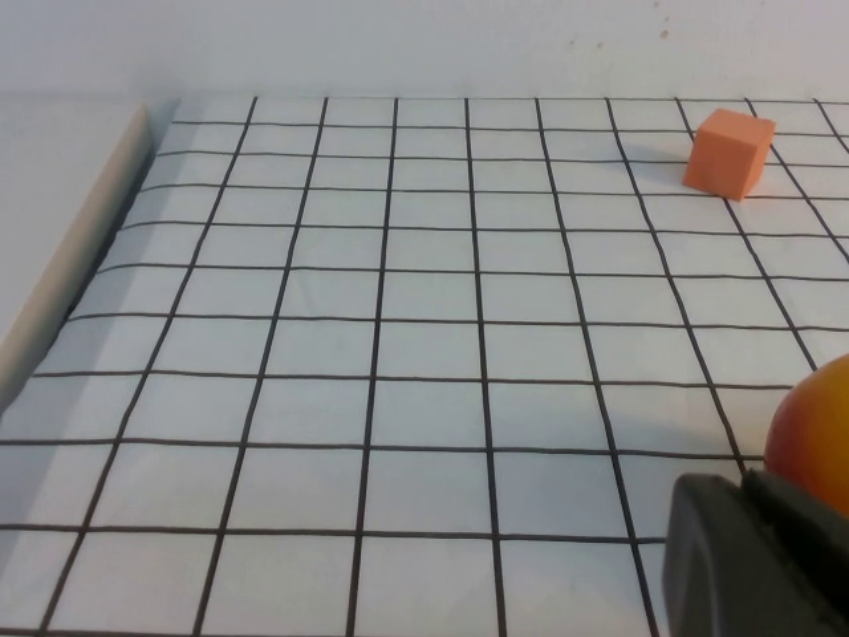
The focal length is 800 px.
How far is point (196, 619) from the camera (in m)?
0.27
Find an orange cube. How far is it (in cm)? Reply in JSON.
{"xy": [728, 151], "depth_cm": 48.0}
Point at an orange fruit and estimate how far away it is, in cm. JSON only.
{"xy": [816, 425], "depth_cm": 25.4}
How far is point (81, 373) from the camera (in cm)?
36.3
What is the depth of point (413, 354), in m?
0.38
